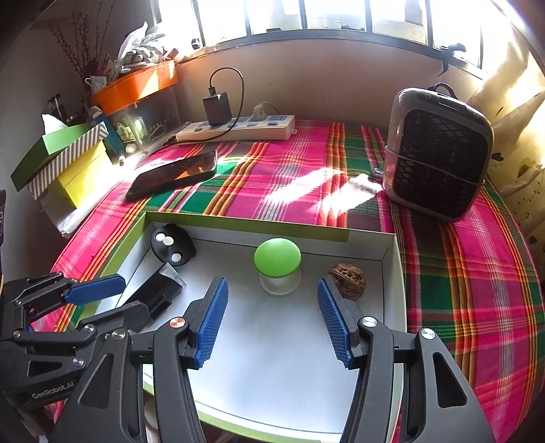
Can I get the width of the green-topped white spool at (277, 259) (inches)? Somewhere near 1.2 inches.
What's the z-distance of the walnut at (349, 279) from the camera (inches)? Roughly 5.3 inches from the viewpoint.
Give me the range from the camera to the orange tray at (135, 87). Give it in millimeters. 333 millimeters.
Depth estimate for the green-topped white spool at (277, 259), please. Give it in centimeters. Close to 14.5 centimeters.
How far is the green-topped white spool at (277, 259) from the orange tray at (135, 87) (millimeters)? That's roughly 517 millimeters.
